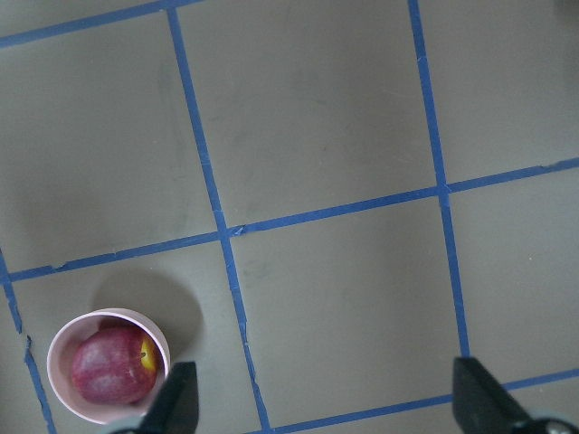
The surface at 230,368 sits 47cm from the camera.
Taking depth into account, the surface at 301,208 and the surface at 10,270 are 32cm apart.
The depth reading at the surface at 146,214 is 44cm.
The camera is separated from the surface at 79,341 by 44cm.
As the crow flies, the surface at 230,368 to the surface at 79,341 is 16cm.
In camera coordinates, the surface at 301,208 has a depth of 44cm.
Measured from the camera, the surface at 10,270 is 45cm away.
